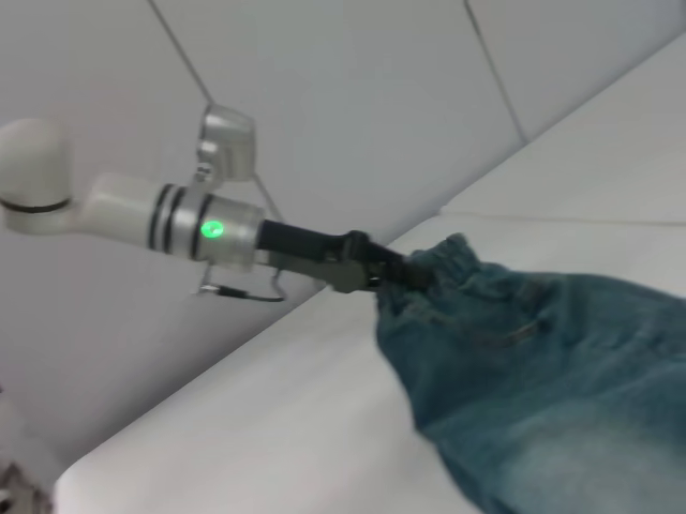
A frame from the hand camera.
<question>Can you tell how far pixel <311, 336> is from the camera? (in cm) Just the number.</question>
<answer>73.7</answer>
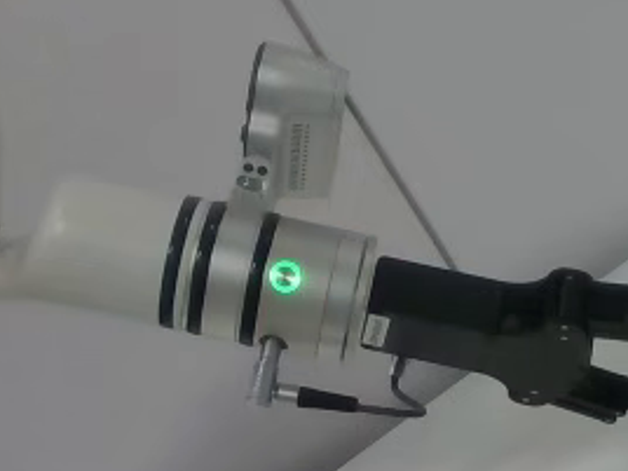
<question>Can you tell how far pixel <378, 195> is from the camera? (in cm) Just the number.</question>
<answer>85.3</answer>
